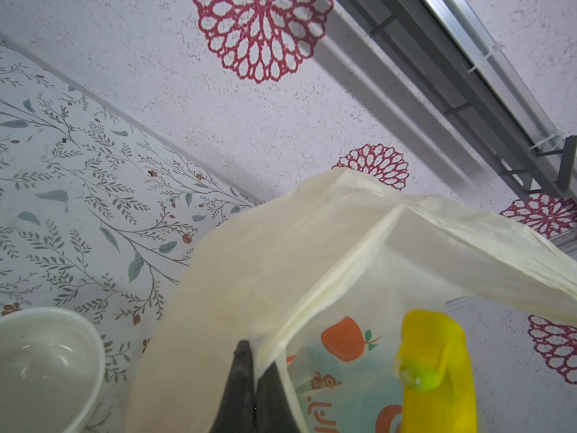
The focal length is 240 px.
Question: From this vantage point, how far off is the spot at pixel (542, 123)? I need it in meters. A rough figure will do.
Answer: Approx. 0.43 meters.

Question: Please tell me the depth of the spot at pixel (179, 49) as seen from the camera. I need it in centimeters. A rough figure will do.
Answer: Approx. 39 centimeters.

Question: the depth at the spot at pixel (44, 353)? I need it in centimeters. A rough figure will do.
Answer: Approx. 19 centimeters.

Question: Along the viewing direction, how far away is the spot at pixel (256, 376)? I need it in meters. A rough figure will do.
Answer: Approx. 0.07 meters.

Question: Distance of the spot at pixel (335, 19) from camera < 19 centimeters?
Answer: No.

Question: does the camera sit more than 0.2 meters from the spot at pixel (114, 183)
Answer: Yes.

